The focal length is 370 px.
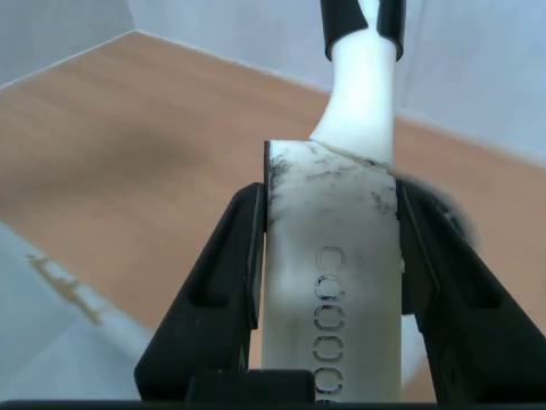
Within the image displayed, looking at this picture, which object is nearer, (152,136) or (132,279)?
(132,279)

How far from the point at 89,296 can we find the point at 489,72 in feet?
2.240

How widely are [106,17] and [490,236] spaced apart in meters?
0.991

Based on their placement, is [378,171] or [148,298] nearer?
[378,171]

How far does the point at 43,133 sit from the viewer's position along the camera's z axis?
0.818 m

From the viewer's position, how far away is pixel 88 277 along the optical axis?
534 mm

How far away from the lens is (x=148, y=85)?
2.976 feet

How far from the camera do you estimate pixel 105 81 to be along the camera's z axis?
937mm

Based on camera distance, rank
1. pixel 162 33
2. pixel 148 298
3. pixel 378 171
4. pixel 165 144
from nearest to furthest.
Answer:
pixel 378 171, pixel 148 298, pixel 165 144, pixel 162 33

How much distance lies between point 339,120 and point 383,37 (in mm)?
38

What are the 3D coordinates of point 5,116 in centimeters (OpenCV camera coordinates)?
(-59.1, -19.6, 86.9)

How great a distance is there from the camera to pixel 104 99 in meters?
0.890

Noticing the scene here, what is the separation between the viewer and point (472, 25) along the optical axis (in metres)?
0.547

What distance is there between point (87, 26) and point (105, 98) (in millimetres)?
193

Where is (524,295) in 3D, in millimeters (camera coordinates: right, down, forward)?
(326, 117, 453)

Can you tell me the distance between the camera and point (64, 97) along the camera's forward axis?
35.83 inches

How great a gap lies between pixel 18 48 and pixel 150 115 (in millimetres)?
313

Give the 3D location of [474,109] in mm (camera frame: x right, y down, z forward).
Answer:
(357, -168, 627)

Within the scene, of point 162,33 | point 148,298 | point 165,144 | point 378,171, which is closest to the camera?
point 378,171

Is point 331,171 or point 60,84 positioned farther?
point 60,84

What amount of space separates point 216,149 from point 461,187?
1.482 feet

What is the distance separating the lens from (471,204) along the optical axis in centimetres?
57.5

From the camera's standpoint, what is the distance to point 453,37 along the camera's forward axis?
1.891ft
